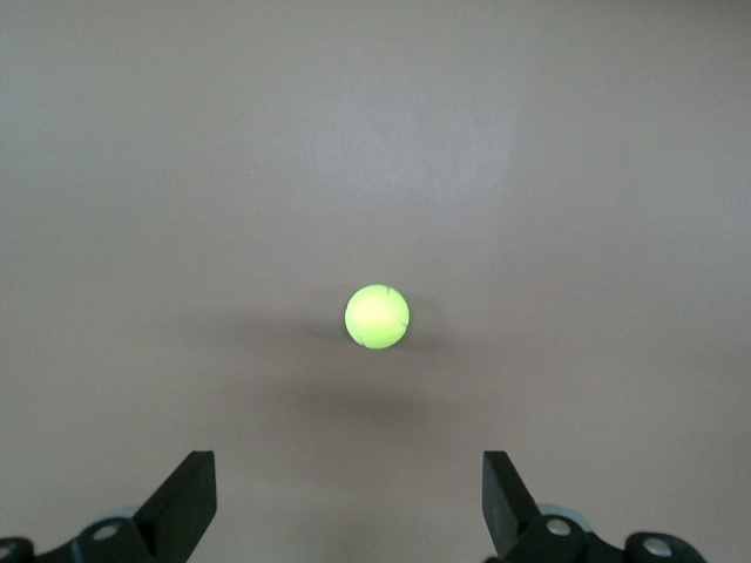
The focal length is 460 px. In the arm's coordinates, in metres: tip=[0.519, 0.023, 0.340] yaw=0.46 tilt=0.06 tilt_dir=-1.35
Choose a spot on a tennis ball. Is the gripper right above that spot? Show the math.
Tennis ball: pixel (377, 316)
Spot straight below the gripper: (373, 303)
Offset right in the image ≈ 0.004 m
Offset up in the image ≈ -0.013 m
Image right, in the arm's axes = (cos(yaw), sin(yaw)) = (cos(0.46), sin(0.46)) = (0.896, 0.444)
Image up, in the arm's axes = (-sin(yaw), cos(yaw)) = (-0.444, 0.896)
Move = offset right × image right + offset up × image up = 0.004 × (0.896, 0.444) + (-0.013) × (-0.444, 0.896) = (0.009, -0.010) m
New position = tip + move = (0.519, 0.023) + (0.009, -0.010) = (0.528, 0.013) m
Distance to move = √(0.009² + (-0.010)²) = 0.013 m
Lined up (within 0.02 m)? 0.013 < 0.02, so yes
